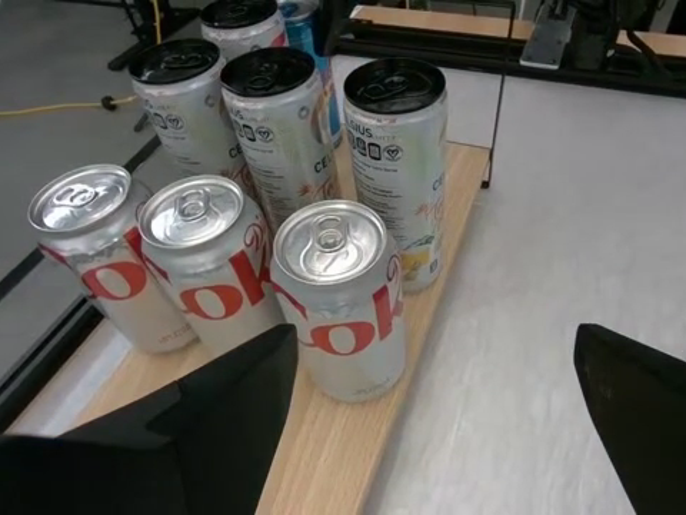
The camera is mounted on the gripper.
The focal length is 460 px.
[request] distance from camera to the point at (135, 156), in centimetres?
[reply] 218.2
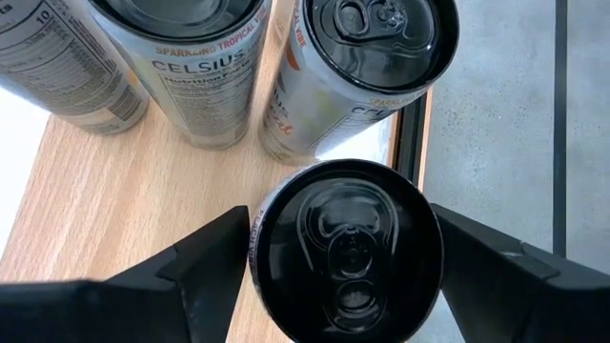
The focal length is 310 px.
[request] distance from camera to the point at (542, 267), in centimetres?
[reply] 6.3
